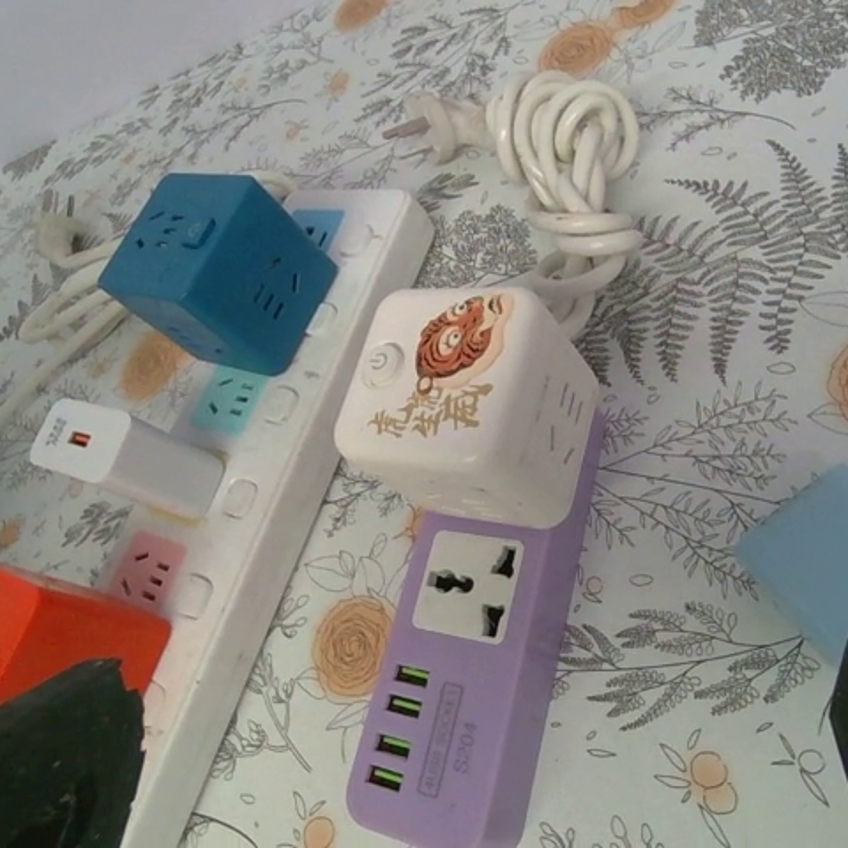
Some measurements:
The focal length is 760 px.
For someone standing across from the camera and looking straight back at it, is the light blue block at pixel [847, 557] to the right or left of the purple power strip? -> left
If this photo were flipped upside down, would the purple power strip appear below the white tiger-print cube at pixel [460, 407]? -> no
With y measured upward from the image's bottom edge, which of the white tiger-print cube at pixel [460, 407] or the light blue block at pixel [847, 557] comes first when sorting by y ascending? -> the light blue block
